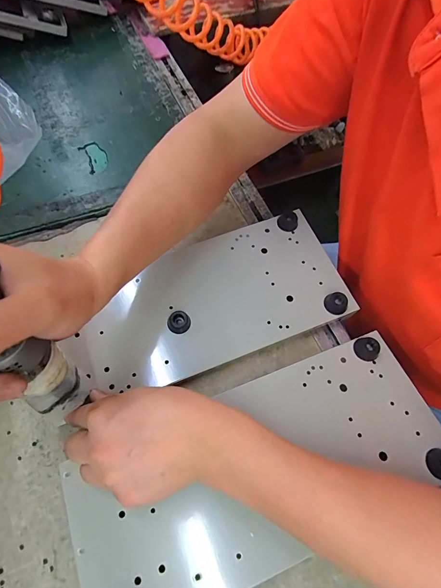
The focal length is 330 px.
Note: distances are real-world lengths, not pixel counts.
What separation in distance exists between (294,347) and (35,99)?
59.9 cm

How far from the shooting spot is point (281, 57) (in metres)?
0.29

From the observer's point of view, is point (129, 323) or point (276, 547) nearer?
point (276, 547)

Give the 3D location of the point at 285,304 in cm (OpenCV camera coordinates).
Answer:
(7.4, 1.3, 38.0)

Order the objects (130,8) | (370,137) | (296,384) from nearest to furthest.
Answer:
1. (370,137)
2. (296,384)
3. (130,8)

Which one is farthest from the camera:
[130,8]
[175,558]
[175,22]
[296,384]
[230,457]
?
[130,8]

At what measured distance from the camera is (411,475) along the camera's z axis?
0.981 ft

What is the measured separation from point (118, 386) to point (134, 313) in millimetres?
79

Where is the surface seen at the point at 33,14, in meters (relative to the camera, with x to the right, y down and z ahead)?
(-0.346, -0.510, 0.616)

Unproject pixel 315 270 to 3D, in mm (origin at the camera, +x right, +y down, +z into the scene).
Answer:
(112, -27, 398)

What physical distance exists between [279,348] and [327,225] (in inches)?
52.53

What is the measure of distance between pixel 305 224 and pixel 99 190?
29.1 cm

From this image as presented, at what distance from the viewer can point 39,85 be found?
593 millimetres

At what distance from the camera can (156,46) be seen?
670 mm

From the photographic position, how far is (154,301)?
365 mm

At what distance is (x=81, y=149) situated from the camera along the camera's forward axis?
0.52m

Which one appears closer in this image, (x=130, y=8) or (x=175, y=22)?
(x=175, y=22)

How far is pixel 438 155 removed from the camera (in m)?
0.22

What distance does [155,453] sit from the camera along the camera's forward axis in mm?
234

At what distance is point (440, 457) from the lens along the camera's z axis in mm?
301

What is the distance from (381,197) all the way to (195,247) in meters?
0.20

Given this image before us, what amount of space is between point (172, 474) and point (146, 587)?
0.334 feet
